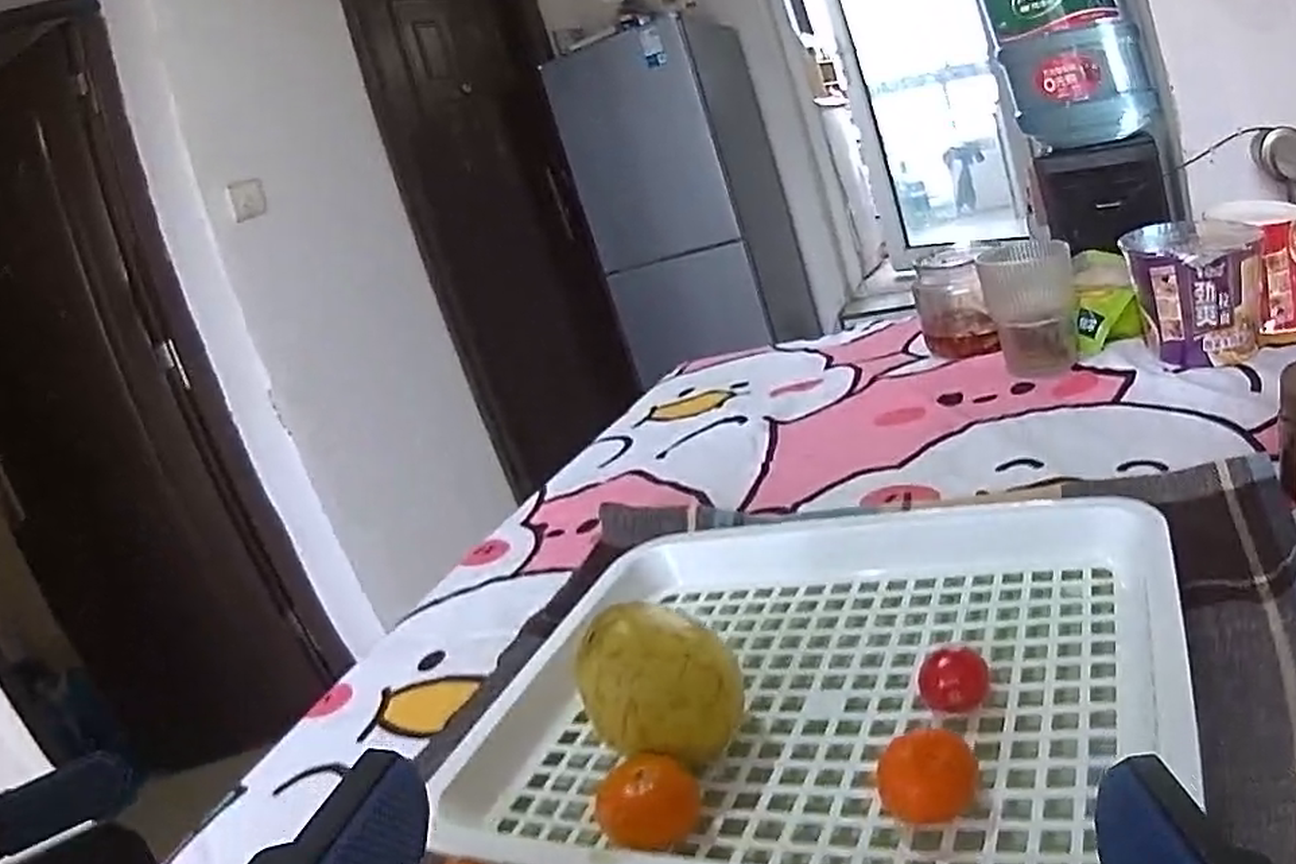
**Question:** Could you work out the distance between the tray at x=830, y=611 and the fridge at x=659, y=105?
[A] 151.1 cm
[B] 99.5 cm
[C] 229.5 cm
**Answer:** [C] 229.5 cm

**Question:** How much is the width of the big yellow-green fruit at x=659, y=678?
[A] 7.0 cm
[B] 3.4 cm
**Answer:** [A] 7.0 cm

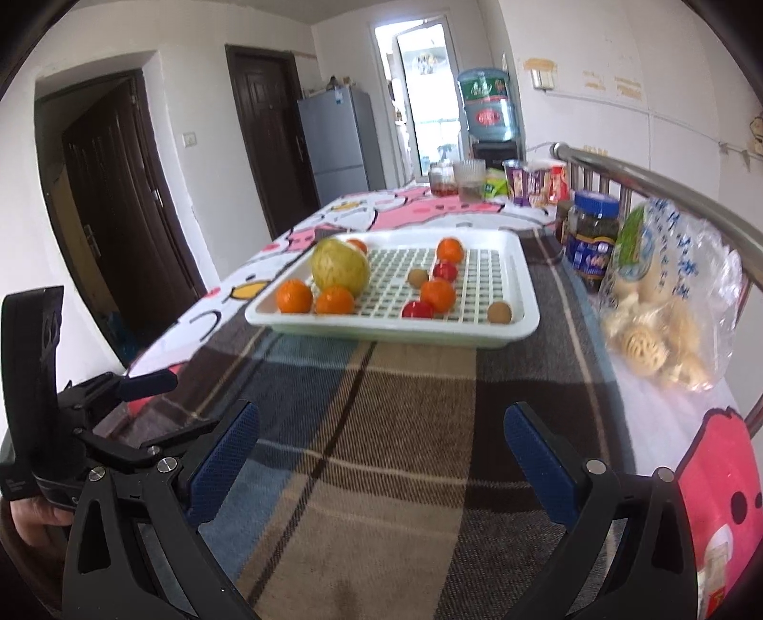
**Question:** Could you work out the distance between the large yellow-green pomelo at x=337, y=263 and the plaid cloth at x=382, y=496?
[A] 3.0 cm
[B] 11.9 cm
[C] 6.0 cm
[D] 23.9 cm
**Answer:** [D] 23.9 cm

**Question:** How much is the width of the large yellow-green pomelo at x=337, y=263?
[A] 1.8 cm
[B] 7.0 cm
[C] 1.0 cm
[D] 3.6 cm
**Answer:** [B] 7.0 cm

